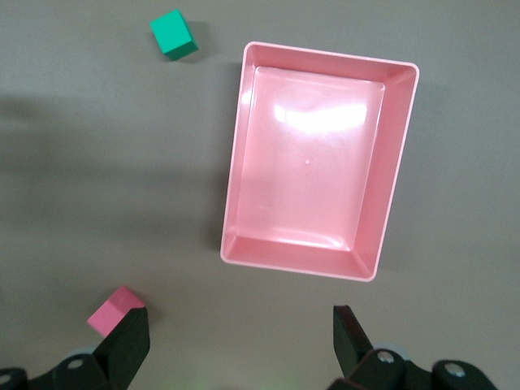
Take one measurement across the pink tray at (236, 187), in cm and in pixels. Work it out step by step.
Actual size ≈ 32.2 cm
Edge pixels: (302, 272), (332, 54)
Size in the image = √((332 - 302)² + (272 - 54)²) = 220 px
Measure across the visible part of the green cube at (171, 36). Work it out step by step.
Actual size ≈ 5.4 cm
Edge pixels: (157, 44), (189, 28)
Size in the image = √((189 - 157)² + (44 - 28)²) = 36 px
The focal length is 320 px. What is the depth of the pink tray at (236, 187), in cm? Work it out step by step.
Depth = focal length · actual size / size in the image = 320 · 32.2 / 220 = 46.8 cm
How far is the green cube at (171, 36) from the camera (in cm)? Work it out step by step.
Depth = focal length · actual size / size in the image = 320 · 5.4 / 36 = 48.0 cm
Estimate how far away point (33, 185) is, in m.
0.57
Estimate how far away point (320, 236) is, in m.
0.57
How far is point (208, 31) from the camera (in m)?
0.51
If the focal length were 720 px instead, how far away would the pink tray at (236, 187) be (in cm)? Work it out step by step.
Depth = focal length · actual size / size in the image = 720 · 32.2 / 220 = 105.4 cm
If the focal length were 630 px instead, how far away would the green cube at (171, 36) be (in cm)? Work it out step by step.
Depth = focal length · actual size / size in the image = 630 · 5.4 / 36 = 94.5 cm
